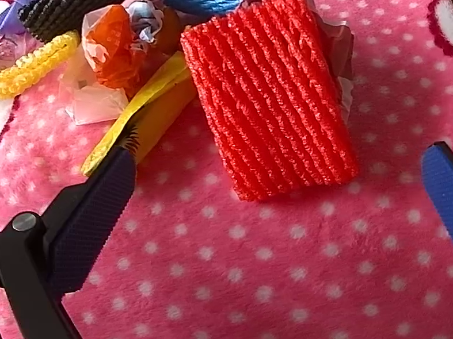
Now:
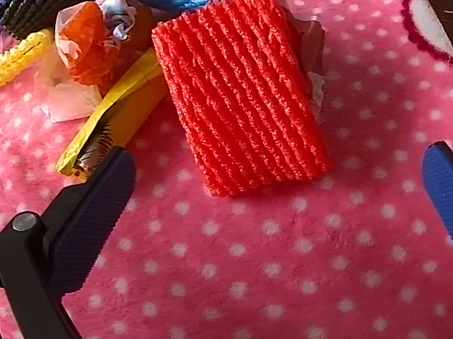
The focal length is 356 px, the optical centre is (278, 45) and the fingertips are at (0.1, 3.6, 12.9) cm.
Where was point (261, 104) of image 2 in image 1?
[292, 109]
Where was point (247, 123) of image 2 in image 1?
[277, 128]
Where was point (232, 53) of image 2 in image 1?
[262, 58]
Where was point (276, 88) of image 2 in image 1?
[306, 93]
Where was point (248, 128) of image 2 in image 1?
[278, 133]
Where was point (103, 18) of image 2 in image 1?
[130, 21]
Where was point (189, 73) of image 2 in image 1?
[219, 78]
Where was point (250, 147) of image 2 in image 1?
[279, 152]
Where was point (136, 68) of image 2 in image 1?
[163, 71]
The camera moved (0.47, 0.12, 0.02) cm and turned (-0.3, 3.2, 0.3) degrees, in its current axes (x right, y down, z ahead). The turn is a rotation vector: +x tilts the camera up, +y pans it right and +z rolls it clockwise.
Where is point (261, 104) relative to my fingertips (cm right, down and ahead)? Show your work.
In image 1: (292, 109)
Lens distortion: small
Corrected for the turn = (292, 109) rotated by (0.3, -3.2, -0.3) degrees = (272, 107)
Parallax in x = 272 − 261 = 11 px
Pixels from centre = 272 − 278 = -6 px
Depth = (focal length × move right − pixels from centre × move ahead) / parallax = (356 × 0.47 − (-6) × 0.02) / 11 = (167.32 − (-0.12)) / 11 = 167.44 / 11 = 15.2 cm
Right of the camera = (x − centre x) × depth / focal length = (261 − 278) × 15.2 / 356 = -0.7 cm
Down from the camera = (y − centre y) × depth / focal length = (104 − 45) × 15.2 / 356 = 2.5 cm
From the fingertips = (right, down, depth) − fingertips = (-0.7, 2.5, 15.2) − (0.1, 3.6, 12.9) = (-0.8, -1.1, 2.3) cm
Is that point where the fingertips would close? no
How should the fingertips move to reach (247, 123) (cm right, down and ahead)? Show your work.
In image 1: (277, 128)
Lens distortion: small
Corrected for the turn = (277, 128) rotated by (0.3, -3.2, -0.3) degrees = (258, 126)
Parallax in x = 258 − 247 = 11 px
Pixels from centre = 258 − 278 = -20 px
Depth = (focal length × move right − pixels from centre × move ahead) / parallax = (356 × 0.47 − (-20) × 0.02) / 11 = (167.32 − (-0.4)) / 11 = 167.72 / 11 = 15.2 cm
Right of the camera = (x − centre x) × depth / focal length = (247 − 278) × 15.2 / 356 = -1.3 cm
Down from the camera = (y − centre y) × depth / focal length = (123 − 45) × 15.2 / 356 = 3.3 cm
From the fingertips = (right, down, depth) − fingertips = (-1.3, 3.3, 15.2) − (0.1, 3.6, 12.9) = (-1.4, -0.3, 2.3) cm
Is that point where the fingertips would close? no
